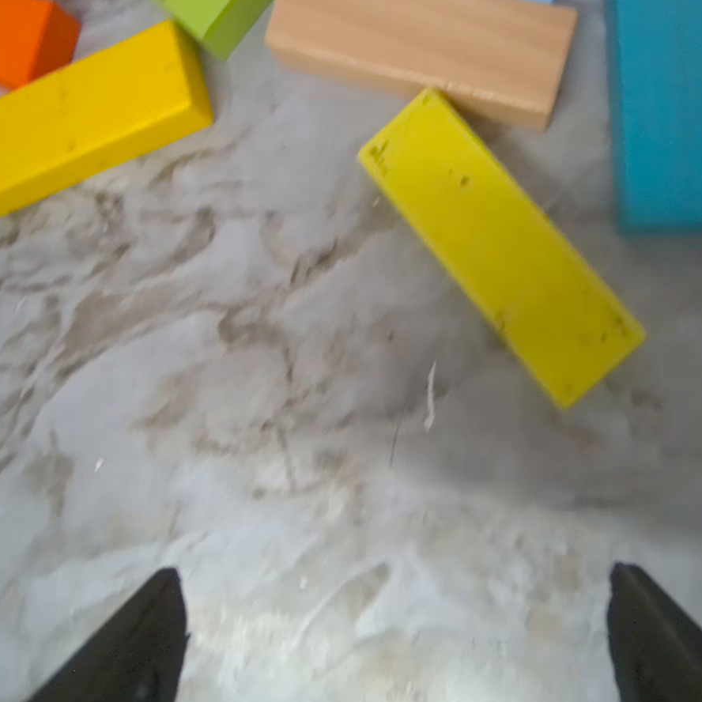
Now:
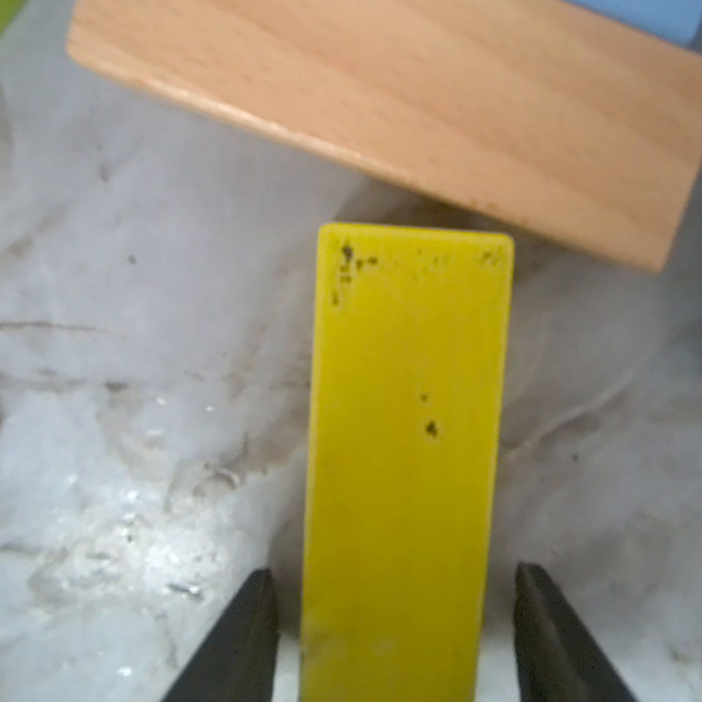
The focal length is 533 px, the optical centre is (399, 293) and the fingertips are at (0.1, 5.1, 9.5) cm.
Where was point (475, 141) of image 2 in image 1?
[449, 57]
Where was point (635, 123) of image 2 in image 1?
[527, 39]
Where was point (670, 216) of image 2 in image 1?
[550, 81]
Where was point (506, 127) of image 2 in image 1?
[464, 49]
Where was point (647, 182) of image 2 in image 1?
[536, 66]
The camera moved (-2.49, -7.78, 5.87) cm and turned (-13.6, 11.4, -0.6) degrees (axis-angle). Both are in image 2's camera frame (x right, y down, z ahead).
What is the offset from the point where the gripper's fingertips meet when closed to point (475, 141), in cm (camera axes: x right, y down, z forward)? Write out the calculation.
In image 1: (449, 57)
Lens distortion: small, but non-square pixels can throw off triangulation
Depth by eye ≈ 7.6 cm
Right of the camera ≈ 1.1 cm
Down from the camera ≈ -2.0 cm
Offset = (right, down, depth) − fingertips = (1.1, -2.0, 7.6) − (0.1, 5.1, 9.5) = (1.0, -7.1, -1.9) cm
Between the fingers? no
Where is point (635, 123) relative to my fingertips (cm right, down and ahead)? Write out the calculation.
In image 1: (527, 39)
Lens distortion: small, but non-square pixels can throw off triangulation
Depth by eye ≈ 7.6 cm
Right of the camera = (x − centre x) × depth ÷ focal length = (635 − 399) × 7.6 ÷ 533 = 3.4 cm
Down from the camera = (y − centre y) × depth ÷ focal length = (123 − 293) × 7.6 ÷ 533 = -2.4 cm
Offset = (right, down, depth) − fingertips = (3.4, -2.4, 7.6) − (0.1, 5.1, 9.5) = (3.3, -7.5, -1.9) cm
Between the fingers? no
